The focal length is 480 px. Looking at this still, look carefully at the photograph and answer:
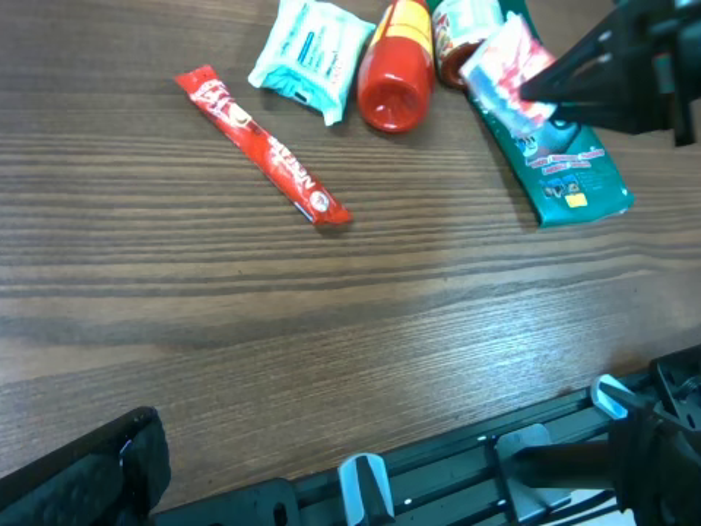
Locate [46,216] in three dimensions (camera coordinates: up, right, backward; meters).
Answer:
(0.027, -0.176, -0.292)

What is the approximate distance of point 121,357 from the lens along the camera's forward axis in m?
0.28

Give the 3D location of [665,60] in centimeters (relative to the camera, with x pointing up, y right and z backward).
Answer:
(11.1, 17.3, -24.3)

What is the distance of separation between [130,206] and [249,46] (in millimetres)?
170

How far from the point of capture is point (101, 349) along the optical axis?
273 millimetres

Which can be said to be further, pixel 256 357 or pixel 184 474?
pixel 256 357

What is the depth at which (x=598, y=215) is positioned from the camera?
428 mm

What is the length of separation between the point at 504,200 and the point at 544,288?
85 millimetres

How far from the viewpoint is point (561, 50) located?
539 mm

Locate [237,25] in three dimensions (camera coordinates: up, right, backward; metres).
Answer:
(0.193, -0.091, -0.395)

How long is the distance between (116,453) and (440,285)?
295 mm

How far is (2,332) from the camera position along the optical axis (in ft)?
0.86

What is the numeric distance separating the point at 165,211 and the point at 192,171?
0.04 metres

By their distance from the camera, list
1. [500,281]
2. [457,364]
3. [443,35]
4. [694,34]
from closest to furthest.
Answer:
[694,34], [457,364], [500,281], [443,35]

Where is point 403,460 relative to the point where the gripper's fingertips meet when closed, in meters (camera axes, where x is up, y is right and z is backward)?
(-0.087, 0.025, -0.191)

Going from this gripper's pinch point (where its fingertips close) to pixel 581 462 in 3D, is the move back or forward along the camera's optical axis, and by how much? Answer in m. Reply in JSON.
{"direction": "forward", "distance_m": 0.149}

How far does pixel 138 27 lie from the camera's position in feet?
1.19

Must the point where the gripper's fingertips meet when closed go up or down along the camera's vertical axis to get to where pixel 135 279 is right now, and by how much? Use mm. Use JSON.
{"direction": "up", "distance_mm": 24}

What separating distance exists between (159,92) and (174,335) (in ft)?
0.58

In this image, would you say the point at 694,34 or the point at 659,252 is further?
the point at 659,252

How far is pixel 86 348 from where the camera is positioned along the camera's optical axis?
27.1 centimetres

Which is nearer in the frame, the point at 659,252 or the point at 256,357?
the point at 256,357

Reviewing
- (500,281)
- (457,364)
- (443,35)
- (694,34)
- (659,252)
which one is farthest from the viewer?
(659,252)

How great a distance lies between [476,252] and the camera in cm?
38.0

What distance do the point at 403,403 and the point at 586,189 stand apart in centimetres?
27.4

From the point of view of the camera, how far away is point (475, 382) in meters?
0.33

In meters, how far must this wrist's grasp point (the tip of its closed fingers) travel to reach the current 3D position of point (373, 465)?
0.18
